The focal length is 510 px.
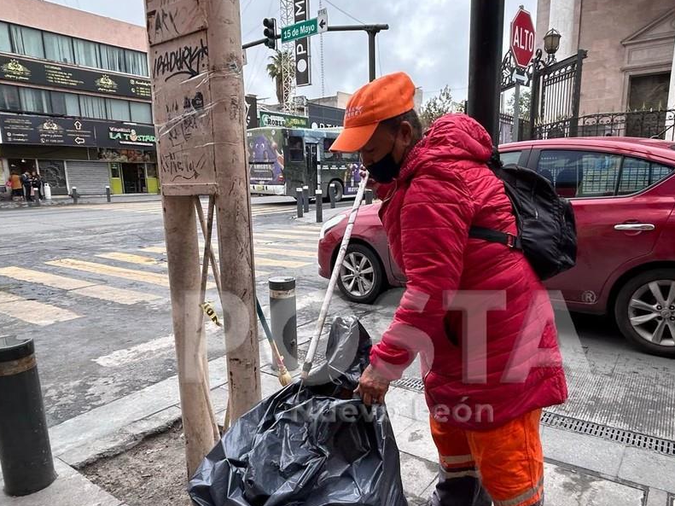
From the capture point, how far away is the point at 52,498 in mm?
2583

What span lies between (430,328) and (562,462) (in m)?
1.59

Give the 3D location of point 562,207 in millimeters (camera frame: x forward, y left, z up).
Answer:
(1914, -876, 174)

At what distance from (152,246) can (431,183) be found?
10.6 m

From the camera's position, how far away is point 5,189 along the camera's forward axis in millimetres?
32046

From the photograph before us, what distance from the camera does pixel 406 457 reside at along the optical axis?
276cm

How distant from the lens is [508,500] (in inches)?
69.6

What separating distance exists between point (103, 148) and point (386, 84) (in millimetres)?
38724

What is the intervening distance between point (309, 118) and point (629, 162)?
146 feet

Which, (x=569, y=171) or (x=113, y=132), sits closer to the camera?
(x=569, y=171)

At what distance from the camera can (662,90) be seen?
16.8m

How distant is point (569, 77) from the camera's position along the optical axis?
36.5 feet

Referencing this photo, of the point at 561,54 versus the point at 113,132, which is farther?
the point at 113,132

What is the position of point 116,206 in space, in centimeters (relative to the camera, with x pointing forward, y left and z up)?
(2534, 1024, 217)

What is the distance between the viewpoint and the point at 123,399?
3.71 meters

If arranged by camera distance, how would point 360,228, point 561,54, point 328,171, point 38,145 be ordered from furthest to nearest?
1. point 38,145
2. point 328,171
3. point 561,54
4. point 360,228

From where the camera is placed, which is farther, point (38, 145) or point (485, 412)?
point (38, 145)

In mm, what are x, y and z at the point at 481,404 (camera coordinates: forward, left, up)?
(1728, -505, -529)

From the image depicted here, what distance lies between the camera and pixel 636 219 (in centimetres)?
388

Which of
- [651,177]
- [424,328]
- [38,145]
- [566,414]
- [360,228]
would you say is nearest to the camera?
[424,328]

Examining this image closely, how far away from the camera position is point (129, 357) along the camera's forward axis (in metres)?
4.68

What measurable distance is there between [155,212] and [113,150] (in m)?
19.7

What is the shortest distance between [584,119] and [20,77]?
3193 centimetres
